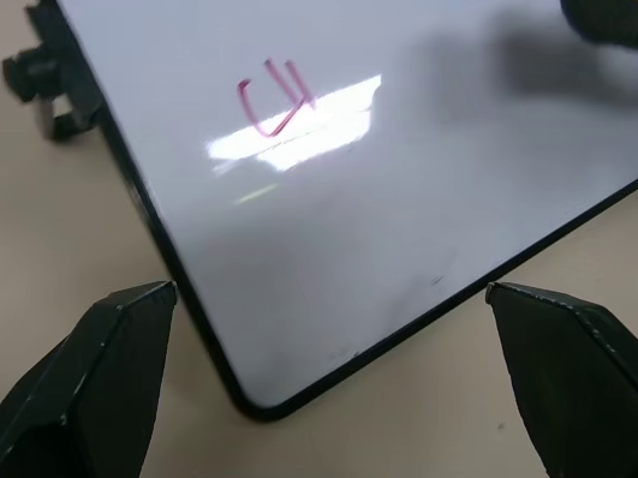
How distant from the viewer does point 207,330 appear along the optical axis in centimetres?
13.8

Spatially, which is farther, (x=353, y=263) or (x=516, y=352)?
(x=353, y=263)

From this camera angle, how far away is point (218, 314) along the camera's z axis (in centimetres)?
13.9

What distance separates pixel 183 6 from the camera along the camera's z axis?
14.4 centimetres

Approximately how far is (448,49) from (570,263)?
10.1 centimetres

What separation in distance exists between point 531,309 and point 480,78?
0.426 feet

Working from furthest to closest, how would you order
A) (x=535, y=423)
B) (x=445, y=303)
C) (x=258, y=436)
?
(x=445, y=303) → (x=258, y=436) → (x=535, y=423)

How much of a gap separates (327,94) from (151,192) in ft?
0.224

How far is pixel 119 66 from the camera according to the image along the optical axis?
0.442 ft

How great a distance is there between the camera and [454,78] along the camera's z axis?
0.612ft

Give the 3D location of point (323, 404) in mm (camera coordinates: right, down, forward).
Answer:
(2, 54, 152)

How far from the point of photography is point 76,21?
131 mm

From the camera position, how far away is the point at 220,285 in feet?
0.462

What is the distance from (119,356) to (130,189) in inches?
2.97

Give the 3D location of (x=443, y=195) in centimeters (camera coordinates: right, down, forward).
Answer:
(4.6, -1.6, 17.9)

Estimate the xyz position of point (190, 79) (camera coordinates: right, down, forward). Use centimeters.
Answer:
(-3.9, -4.8, 14.3)

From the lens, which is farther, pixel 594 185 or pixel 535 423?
pixel 594 185

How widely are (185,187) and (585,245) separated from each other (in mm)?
169

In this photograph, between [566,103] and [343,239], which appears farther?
[566,103]

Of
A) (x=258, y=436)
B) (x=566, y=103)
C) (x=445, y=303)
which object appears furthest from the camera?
(x=566, y=103)

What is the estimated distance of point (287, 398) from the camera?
147 millimetres

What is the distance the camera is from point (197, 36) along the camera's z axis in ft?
0.477
